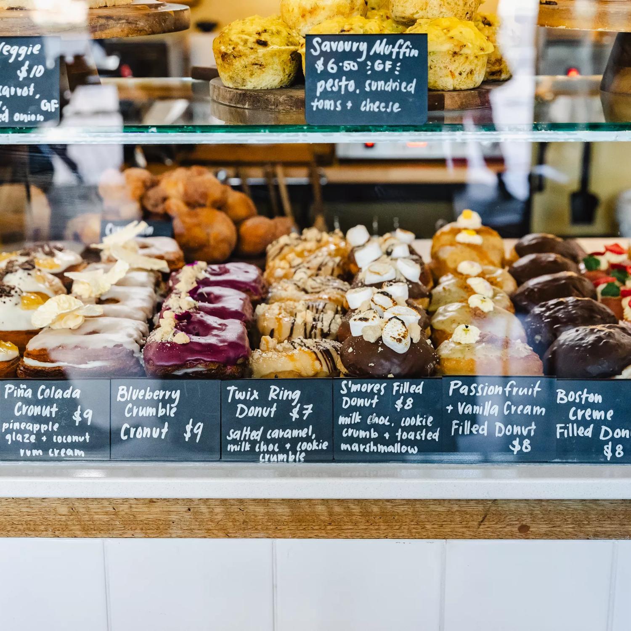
The real-world width of the chalkboard price sign at pixel (365,79) is close to 10.7 cm.
The width across the savoury muffin at pixel (454,53) works out to 7.4 cm.
The real-world length of the chocolate glazed donut at pixel (563,319) comes to approximately 9.3 cm.
In terms of distance to the camera, between the chalkboard price sign at pixel (365,79) and the chocolate glazed donut at pixel (563,319) the larger belongs to the chocolate glazed donut.
The span of the round wooden stand at pixel (293,103) along its longest direction is 26.2 cm.
A string stretched from the round wooden stand at pixel (293,103) to the savoury muffin at pixel (454,53) would measure 15.7 cm.
